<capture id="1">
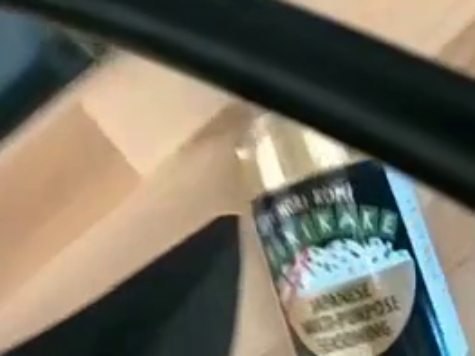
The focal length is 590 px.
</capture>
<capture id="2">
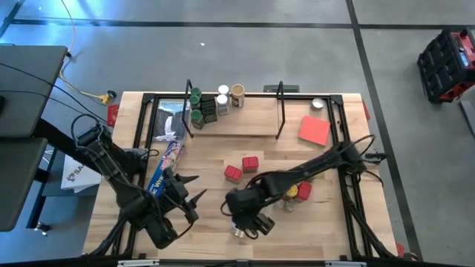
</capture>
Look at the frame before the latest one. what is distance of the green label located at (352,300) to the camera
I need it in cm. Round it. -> 18 cm.
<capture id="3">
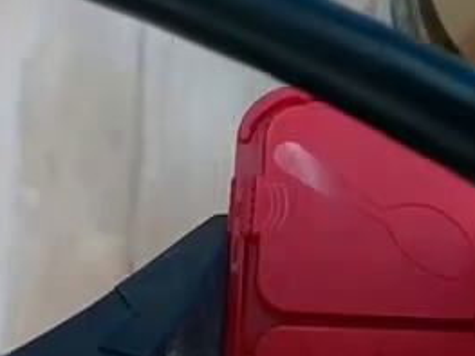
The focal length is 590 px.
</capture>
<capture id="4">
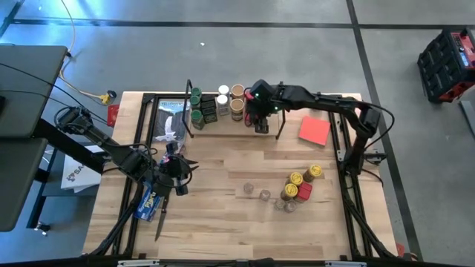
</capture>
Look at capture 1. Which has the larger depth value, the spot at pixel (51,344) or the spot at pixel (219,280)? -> The spot at pixel (219,280).
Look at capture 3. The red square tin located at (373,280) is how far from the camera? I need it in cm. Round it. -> 9 cm.
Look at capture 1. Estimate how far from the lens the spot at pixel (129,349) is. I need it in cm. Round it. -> 6 cm.
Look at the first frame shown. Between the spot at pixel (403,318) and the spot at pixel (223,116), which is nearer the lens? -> The spot at pixel (403,318).
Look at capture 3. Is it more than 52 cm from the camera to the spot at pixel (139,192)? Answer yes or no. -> No.
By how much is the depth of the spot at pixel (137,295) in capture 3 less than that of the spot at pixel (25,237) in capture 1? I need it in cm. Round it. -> 18 cm.
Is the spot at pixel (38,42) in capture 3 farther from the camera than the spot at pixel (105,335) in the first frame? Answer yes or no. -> Yes.
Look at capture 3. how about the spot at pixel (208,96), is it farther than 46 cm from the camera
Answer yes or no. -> No.
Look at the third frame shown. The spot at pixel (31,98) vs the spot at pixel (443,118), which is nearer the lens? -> The spot at pixel (443,118).
